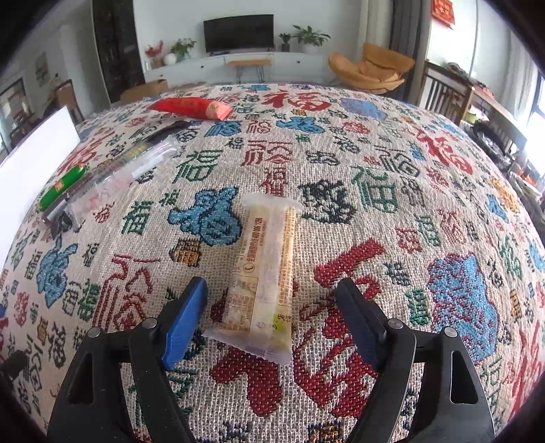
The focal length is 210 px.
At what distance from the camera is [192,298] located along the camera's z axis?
9.0 centimetres

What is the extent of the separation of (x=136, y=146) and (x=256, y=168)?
0.518 feet

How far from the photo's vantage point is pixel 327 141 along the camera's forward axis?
0.22 m

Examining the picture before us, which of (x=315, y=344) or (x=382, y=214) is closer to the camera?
(x=315, y=344)

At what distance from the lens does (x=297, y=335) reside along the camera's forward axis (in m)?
0.10

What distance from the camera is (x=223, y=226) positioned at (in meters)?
0.15

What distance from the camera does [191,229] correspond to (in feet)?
0.48

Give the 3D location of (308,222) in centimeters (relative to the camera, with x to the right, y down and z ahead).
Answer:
(2.8, -0.2, 14.9)

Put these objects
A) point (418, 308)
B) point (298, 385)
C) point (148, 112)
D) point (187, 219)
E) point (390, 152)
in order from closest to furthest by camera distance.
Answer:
1. point (298, 385)
2. point (418, 308)
3. point (187, 219)
4. point (390, 152)
5. point (148, 112)

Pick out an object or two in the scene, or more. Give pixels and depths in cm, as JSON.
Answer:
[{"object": "pale snack bar", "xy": [264, 273], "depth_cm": 10.8}, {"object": "patterned tablecloth", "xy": [392, 177], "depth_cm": 17.0}]

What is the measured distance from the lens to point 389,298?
11.1 centimetres

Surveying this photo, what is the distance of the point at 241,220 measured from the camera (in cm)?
15.0

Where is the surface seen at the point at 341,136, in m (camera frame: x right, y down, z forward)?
(0.086, -0.107, 0.228)

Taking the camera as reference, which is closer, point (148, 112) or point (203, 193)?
point (203, 193)

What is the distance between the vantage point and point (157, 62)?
188.9cm

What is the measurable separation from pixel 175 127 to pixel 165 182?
0.10 m

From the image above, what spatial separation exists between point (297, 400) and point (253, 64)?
256.8 centimetres

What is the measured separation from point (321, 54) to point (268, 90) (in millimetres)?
2380
